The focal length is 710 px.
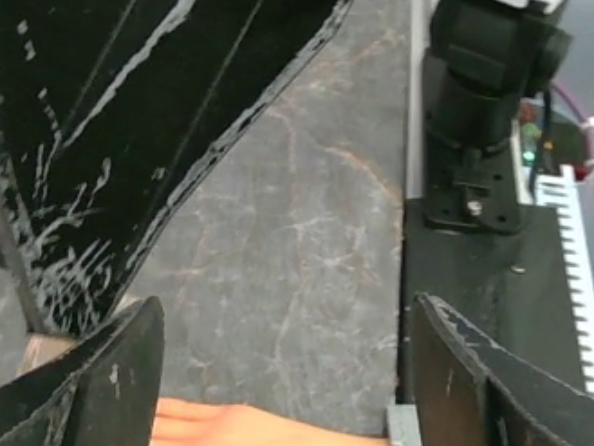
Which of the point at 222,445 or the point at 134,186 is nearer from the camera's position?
the point at 134,186

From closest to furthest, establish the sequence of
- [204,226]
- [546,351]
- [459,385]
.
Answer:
[459,385] → [546,351] → [204,226]

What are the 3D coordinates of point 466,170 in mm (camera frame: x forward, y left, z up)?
(529, -126, 39)

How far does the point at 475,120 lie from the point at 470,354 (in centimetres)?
42.2

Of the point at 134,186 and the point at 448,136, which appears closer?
the point at 134,186

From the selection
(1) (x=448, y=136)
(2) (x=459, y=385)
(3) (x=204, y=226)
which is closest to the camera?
(2) (x=459, y=385)

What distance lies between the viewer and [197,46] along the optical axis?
11.7 centimetres

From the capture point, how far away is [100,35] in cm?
10.6

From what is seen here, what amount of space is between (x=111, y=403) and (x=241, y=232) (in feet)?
1.272

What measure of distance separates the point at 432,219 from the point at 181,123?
39.7cm

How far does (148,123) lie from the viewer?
0.390 feet

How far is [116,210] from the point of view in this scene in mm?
124

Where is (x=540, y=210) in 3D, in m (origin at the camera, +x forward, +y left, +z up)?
(0.520, -0.179, 0.009)

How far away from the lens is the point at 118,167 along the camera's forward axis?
0.393 ft

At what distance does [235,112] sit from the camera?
0.124m

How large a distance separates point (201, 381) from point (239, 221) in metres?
0.125

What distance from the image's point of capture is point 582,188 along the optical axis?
0.538 m

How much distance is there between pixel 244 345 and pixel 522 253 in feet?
0.675

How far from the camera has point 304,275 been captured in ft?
1.563

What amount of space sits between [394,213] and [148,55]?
413 mm

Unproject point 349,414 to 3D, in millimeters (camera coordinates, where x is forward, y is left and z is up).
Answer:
(417, -31, -113)

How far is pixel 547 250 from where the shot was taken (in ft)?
1.634

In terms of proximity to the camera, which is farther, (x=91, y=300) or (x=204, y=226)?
(x=204, y=226)
